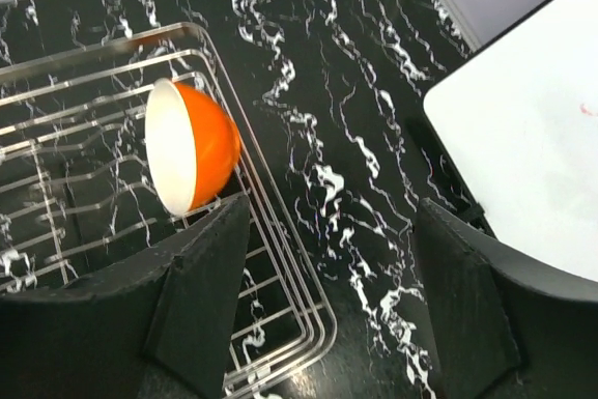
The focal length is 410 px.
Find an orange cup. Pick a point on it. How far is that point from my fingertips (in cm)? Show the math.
Where the fingertips would meet: at (327, 208), depth ≈ 14.9 cm
Orange cup: at (191, 136), depth ≈ 30.7 cm
Forward = object depth − fingertip depth = 30.7 − 14.9 = 15.8 cm
Right of the fingertips ≈ -10.5 cm
Down from the fingertips ≈ -3.4 cm
Distance = √(forward² + right² + down²) = √(15.8² + (-10.5)² + (-3.4)²) = 19.3 cm
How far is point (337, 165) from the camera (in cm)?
45.8
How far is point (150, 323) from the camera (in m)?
0.067
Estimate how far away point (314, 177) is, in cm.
44.8
